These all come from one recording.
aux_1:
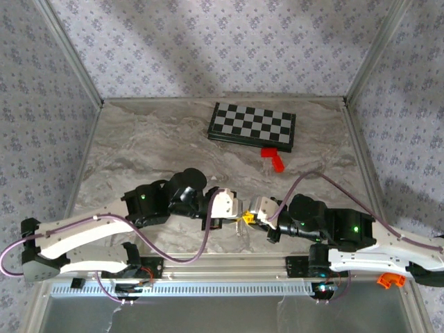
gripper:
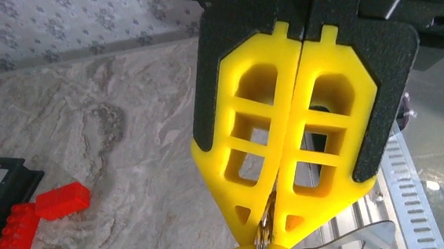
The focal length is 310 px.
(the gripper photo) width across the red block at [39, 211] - 0.039 m
